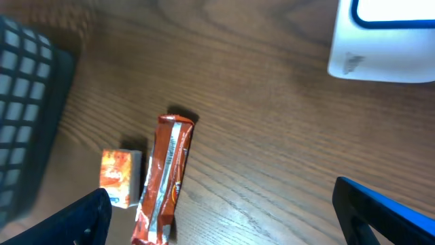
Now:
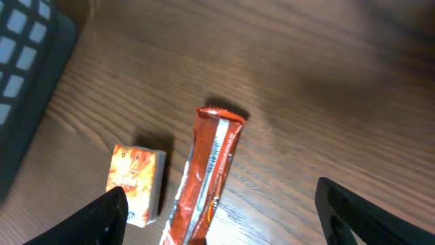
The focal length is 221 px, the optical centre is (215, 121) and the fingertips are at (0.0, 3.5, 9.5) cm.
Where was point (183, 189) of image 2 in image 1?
[150, 178]
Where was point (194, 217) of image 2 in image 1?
[158, 197]
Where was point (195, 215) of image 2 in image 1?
[159, 196]
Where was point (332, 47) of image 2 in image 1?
[255, 57]
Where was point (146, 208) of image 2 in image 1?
[127, 194]
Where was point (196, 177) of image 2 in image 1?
[158, 168]
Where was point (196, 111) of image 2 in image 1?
[158, 118]
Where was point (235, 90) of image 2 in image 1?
[187, 98]
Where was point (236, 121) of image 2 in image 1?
[187, 123]
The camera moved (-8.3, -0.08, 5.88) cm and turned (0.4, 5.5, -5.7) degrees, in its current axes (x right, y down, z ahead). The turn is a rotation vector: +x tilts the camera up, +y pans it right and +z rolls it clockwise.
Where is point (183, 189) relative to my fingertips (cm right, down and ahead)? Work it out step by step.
In image 1: (150, 178)
Lens distortion: small
With the camera's turn undone = (150, 178) rotated by (-0.4, -5.5, 5.7) degrees = (120, 174)
Disparity in x = 120 − 183 = -63 px
Pixels from centre = 120 − 215 = -95 px
Depth = (focal length × move right − pixels from centre × move ahead) / disparity = (221 × (-8.3) − (-95) × 5.88) / (-63) = (-1834.3 − (-558.6)) / (-63) = -1275.7 / (-63) = 20.2 cm
Right of the camera = (x − centre x) × depth / focal length = (183 − 215) × 20.2 / 221 = -2.9 cm
Down from the camera = (y − centre y) × depth / focal length = (189 − 121) × 20.2 / 221 = 6.2 cm
Offset = (right, down, depth) − fingertips = (-2.9, 6.2, 20.2) − (0.0, 3.5, 9.5) = (-2.9, 2.7, 10.7) cm
If I closed now, would that point be between the fingertips? no
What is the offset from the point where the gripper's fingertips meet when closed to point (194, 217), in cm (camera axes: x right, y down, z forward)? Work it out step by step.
In image 1: (158, 197)
Lens distortion: small
With the camera's turn undone = (158, 197) rotated by (-0.4, -5.5, 5.7) degrees = (127, 194)
Disparity in x = 127 − 194 = -67 px
Pixels from centre = 127 − 215 = -88 px
Depth = (focal length × move right − pixels from centre × move ahead) / disparity = (221 × (-8.3) − (-88) × 5.88) / (-67) = (-1834.3 − (-517.44)) / (-67) = -1316.86 / (-67) = 19.7 cm
Right of the camera = (x − centre x) × depth / focal length = (194 − 215) × 19.7 / 221 = -1.9 cm
Down from the camera = (y − centre y) × depth / focal length = (217 − 121) × 19.7 / 221 = 8.6 cm
Offset = (right, down, depth) − fingertips = (-1.9, 8.6, 19.7) − (0.0, 3.5, 9.5) = (-1.9, 5.1, 10.2) cm
If I closed now, would that point be between the fingertips? no
